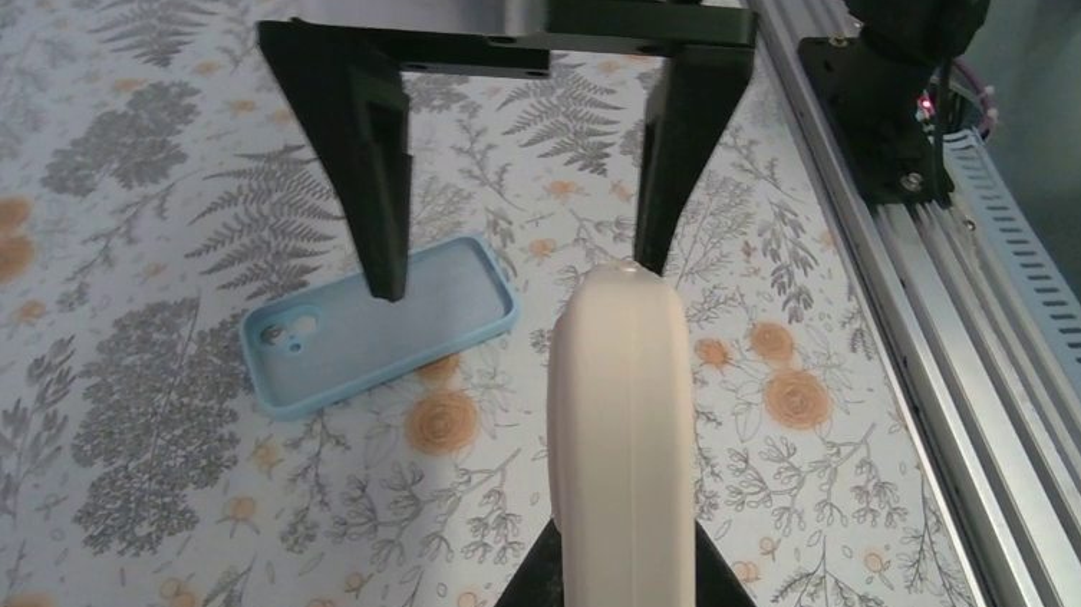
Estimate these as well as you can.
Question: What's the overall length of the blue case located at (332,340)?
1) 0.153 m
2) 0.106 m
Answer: 1) 0.153 m

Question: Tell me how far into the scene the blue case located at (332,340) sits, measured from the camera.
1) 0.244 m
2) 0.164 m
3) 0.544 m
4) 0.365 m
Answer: 4) 0.365 m

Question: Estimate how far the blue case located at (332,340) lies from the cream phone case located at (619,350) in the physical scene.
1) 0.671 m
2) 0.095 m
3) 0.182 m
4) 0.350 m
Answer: 4) 0.350 m

